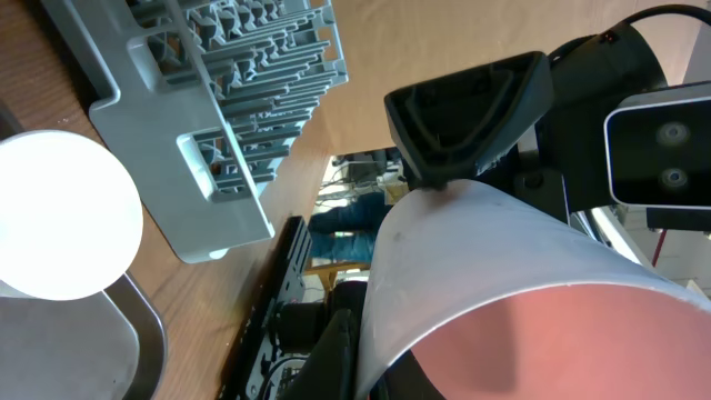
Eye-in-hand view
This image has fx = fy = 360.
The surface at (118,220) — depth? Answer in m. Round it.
0.18
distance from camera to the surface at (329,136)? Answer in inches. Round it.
37
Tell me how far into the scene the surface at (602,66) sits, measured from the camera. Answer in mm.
200
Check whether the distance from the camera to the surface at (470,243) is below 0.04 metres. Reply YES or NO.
NO
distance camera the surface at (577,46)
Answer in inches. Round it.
9
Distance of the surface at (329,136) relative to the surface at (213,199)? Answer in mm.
644
